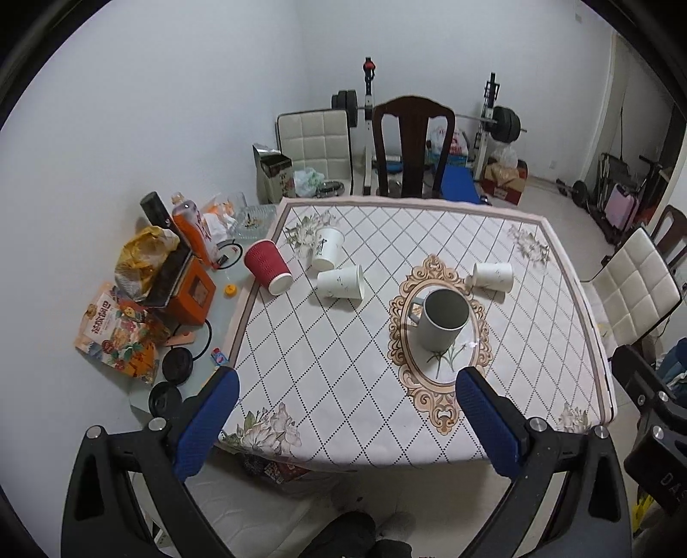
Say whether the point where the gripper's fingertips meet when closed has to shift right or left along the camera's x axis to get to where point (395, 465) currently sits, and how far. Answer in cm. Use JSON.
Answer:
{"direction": "right", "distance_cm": 8.7}

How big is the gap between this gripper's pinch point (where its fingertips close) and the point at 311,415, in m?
0.360

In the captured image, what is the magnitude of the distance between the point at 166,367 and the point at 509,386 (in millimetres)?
732

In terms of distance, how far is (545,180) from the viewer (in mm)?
2195

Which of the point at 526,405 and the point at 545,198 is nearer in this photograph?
the point at 526,405

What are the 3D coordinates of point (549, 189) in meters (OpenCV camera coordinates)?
(2.408, -1.199, 2.216)

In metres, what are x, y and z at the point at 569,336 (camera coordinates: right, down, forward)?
(0.551, 0.111, 0.464)

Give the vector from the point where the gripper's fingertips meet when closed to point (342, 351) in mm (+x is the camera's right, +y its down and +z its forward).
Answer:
(-4, 82, 375)

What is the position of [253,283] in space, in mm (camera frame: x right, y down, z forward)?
(-222, -18, 623)

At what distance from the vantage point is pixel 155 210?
493 millimetres

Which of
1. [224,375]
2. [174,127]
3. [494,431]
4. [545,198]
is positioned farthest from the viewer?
[545,198]

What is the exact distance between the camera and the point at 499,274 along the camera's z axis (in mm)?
517

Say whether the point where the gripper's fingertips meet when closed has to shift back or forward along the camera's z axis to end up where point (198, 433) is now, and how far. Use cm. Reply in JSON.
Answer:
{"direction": "back", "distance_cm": 6.0}

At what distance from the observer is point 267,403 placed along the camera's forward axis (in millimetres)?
450

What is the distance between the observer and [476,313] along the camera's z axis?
529 mm

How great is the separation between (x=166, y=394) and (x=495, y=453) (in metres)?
0.603

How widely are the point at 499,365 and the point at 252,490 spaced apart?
26.49 inches

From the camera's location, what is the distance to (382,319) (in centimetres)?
54.2

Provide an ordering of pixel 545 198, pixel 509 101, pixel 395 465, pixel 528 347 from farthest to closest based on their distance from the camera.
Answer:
pixel 545 198 → pixel 509 101 → pixel 528 347 → pixel 395 465

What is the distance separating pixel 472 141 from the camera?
2049 millimetres

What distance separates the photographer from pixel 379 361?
19.19 inches

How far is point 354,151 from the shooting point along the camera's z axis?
7.508 ft

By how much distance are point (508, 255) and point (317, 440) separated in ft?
2.152

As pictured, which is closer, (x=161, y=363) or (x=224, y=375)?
(x=224, y=375)

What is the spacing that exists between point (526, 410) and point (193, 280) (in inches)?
29.91

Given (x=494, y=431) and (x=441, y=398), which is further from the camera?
(x=441, y=398)

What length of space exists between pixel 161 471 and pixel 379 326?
0.502 metres
